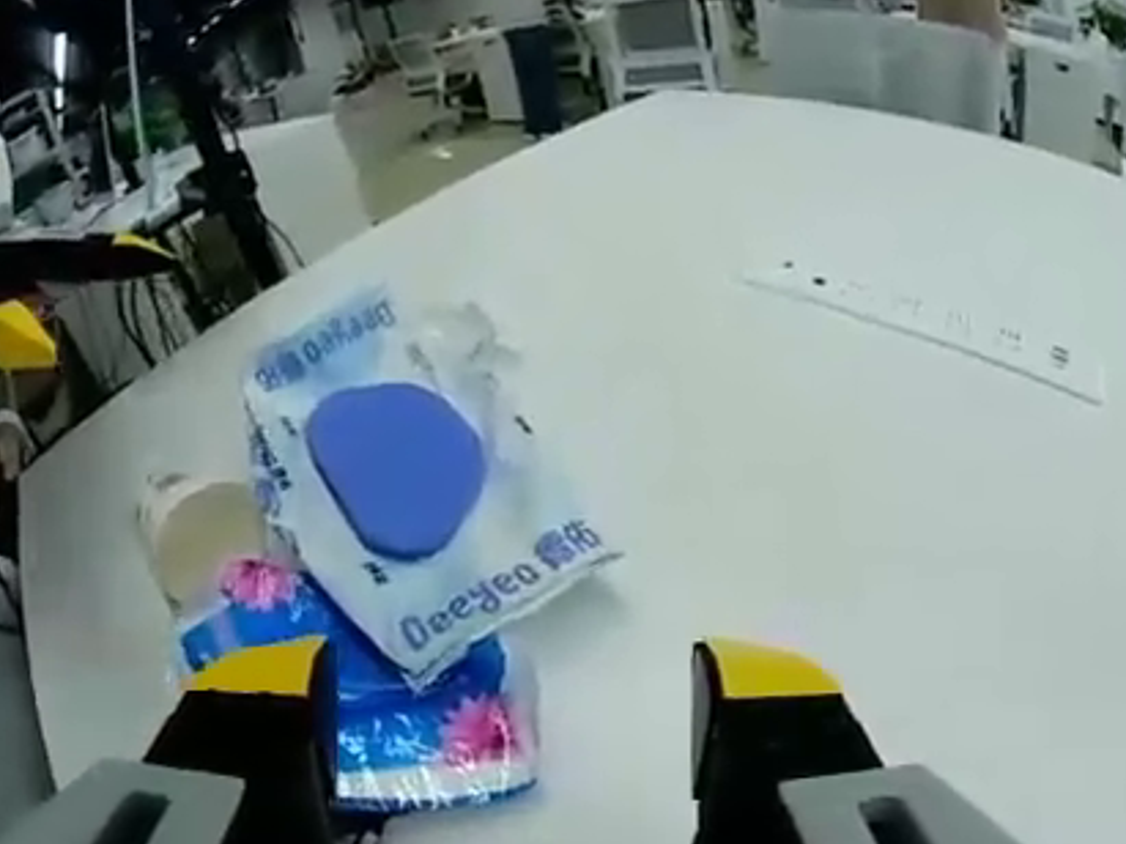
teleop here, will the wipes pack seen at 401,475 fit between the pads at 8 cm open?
no
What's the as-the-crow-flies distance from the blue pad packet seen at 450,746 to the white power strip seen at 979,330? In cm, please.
approximately 40.6 cm
